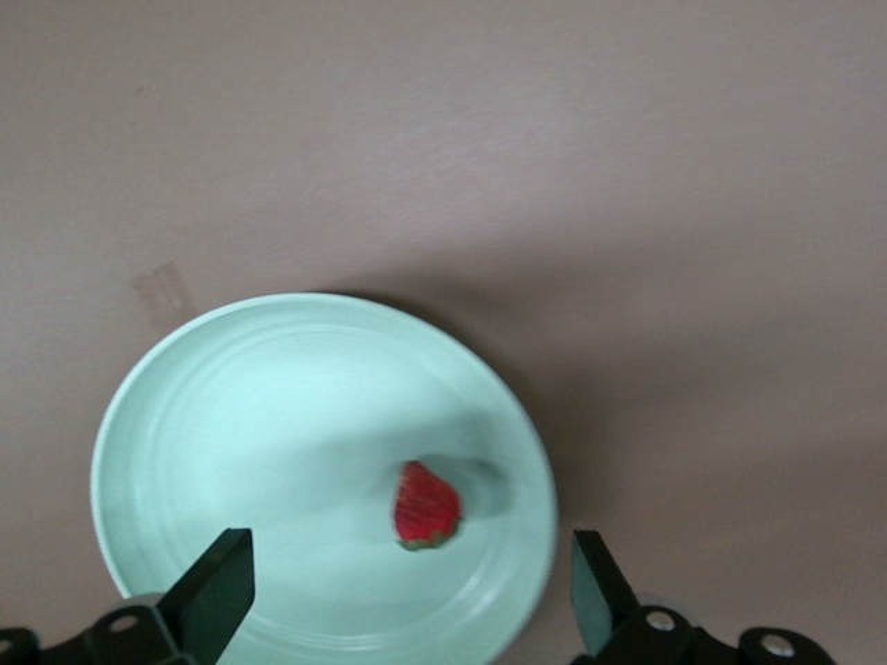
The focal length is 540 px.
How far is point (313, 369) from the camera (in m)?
0.234
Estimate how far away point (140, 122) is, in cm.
22.1
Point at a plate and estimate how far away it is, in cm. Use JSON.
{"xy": [251, 431], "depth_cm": 24.1}
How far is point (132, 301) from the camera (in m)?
0.237
